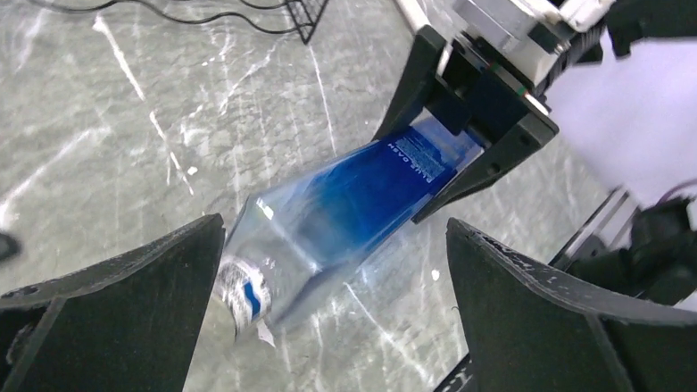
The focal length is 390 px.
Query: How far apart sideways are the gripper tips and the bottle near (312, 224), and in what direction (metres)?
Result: Something like 0.012 metres to the left.
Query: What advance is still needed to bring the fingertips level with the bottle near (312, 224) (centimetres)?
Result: 2.2 centimetres ahead.
